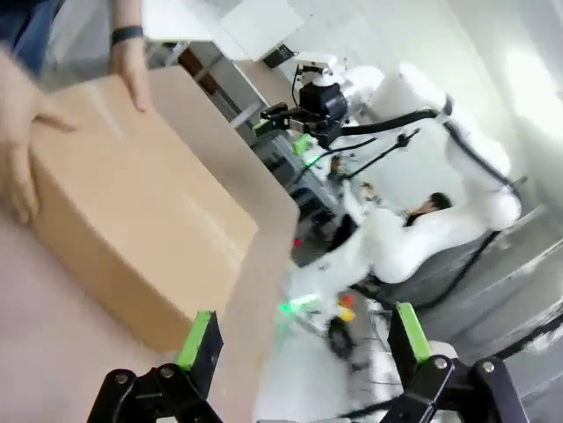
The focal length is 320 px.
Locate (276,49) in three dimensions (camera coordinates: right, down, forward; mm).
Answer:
(-37, -1267, 2218)

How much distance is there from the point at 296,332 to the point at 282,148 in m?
1.18

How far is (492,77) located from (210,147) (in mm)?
3088

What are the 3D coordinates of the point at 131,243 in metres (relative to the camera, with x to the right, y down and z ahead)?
(-0.162, 0.030, 0.320)

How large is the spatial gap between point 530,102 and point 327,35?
6.393 feet

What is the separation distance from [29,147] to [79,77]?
1740 mm

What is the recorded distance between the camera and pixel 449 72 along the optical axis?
2.62 metres

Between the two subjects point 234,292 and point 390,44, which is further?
point 390,44

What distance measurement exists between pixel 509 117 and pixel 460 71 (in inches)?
29.57

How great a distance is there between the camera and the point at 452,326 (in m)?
2.44

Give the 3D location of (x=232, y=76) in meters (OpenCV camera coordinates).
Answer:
(-0.486, -1.392, 2.956)

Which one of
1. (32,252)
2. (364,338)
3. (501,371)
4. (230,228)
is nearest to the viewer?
(501,371)

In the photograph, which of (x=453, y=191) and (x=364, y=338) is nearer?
(x=364, y=338)

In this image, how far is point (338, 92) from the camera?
55.1 centimetres

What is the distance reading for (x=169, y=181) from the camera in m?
0.42

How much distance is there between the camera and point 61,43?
1.38 metres

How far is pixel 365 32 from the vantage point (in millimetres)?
2566

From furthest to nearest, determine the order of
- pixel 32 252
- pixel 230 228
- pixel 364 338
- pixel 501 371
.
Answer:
pixel 364 338
pixel 230 228
pixel 32 252
pixel 501 371

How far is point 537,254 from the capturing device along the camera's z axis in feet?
7.40

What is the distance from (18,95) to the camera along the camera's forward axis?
9.14 inches

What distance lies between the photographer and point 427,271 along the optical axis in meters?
3.19

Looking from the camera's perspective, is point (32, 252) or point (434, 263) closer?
point (32, 252)

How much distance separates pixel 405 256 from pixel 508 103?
288.6cm
